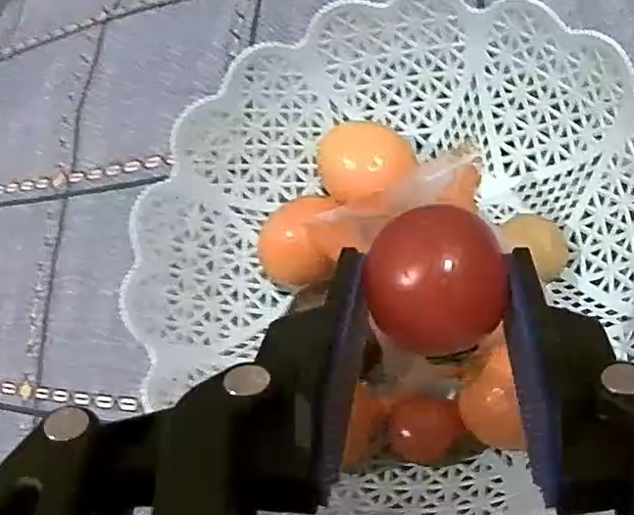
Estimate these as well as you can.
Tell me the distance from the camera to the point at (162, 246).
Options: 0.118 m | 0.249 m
0.249 m
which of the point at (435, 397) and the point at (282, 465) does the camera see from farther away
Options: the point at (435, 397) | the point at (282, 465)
the point at (435, 397)
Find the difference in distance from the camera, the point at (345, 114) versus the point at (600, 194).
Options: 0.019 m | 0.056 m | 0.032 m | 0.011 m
0.056 m
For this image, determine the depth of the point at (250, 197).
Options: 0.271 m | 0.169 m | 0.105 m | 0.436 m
0.271 m
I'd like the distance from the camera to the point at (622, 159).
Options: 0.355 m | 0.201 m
0.201 m
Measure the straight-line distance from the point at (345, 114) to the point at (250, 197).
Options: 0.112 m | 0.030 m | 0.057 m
0.057 m
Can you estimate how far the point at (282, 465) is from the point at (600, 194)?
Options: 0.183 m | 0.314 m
0.183 m
